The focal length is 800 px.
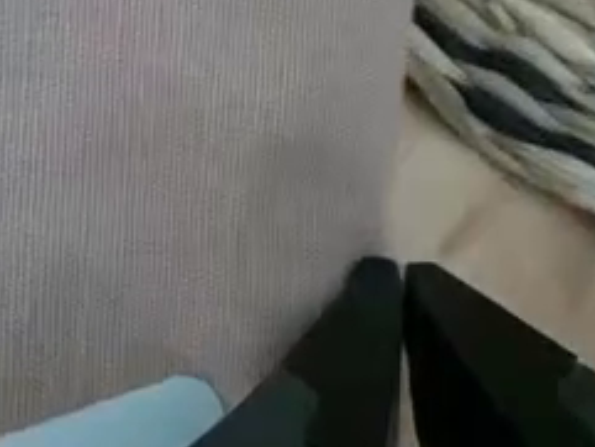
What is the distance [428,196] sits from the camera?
11.8 cm

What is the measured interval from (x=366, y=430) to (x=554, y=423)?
0.58 inches

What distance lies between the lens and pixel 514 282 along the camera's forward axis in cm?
11.5

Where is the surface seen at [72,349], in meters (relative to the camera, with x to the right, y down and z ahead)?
(-0.030, 0.017, 0.111)

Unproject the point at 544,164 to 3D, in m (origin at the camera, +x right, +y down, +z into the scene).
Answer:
(0.036, -0.009, 0.114)

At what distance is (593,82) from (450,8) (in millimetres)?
23

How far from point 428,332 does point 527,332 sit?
11 millimetres

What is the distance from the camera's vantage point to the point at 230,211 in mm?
113

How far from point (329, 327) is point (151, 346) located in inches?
1.51

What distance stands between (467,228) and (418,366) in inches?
1.23

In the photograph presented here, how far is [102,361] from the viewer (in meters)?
0.112

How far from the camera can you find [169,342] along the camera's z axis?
0.114 meters

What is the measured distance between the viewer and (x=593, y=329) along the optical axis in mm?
116

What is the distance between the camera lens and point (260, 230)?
11.5cm

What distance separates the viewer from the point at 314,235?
0.382ft

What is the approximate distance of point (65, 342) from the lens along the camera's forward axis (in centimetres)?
11.1

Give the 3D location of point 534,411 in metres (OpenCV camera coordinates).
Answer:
(0.019, 0.015, 0.065)
